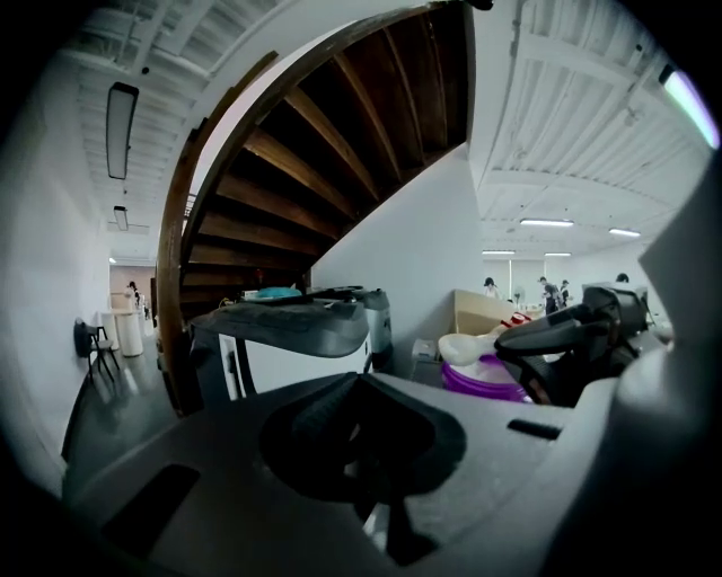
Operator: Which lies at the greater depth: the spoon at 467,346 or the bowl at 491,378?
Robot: the bowl
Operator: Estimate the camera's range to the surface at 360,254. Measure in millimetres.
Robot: 1637 millimetres
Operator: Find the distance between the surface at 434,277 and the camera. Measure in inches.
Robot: 55.6 inches
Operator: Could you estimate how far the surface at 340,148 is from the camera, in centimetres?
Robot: 82.8 centimetres
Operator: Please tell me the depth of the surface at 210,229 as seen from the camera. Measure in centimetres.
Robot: 79.2 centimetres
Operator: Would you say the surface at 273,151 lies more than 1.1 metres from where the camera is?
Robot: nope
